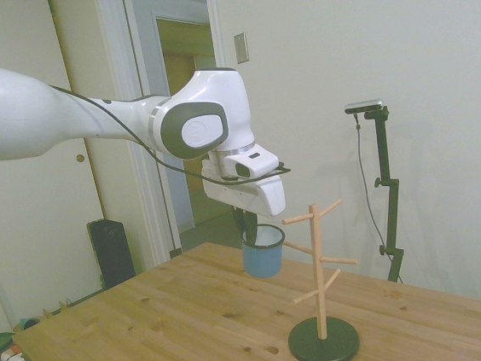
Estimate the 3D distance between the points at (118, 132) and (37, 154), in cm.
15.9
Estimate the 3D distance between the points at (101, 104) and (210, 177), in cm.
23.7
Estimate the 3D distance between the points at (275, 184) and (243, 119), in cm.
12.1
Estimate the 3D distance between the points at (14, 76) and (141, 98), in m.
0.228
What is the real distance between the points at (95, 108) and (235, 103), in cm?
21.8
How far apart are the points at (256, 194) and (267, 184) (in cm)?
3.7
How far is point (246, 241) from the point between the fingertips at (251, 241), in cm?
1.3
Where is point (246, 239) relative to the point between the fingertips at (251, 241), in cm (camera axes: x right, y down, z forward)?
-0.8, -0.7, -1.4
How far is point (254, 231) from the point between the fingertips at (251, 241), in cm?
3.0
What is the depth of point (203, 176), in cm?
69.5
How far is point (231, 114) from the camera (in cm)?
55.0
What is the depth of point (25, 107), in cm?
37.5
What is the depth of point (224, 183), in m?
0.656
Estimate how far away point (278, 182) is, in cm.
58.4
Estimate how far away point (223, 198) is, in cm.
67.8
